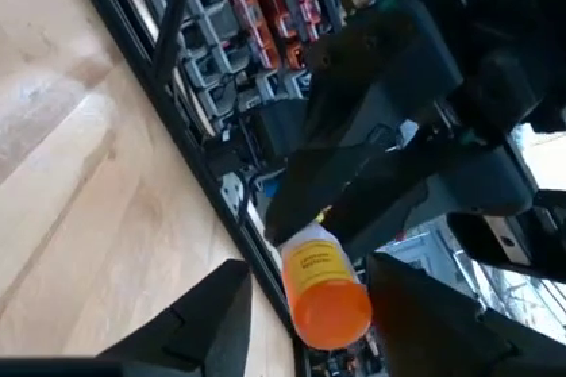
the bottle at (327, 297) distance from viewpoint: 9.9 centimeters
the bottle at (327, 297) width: 1.7 centimeters
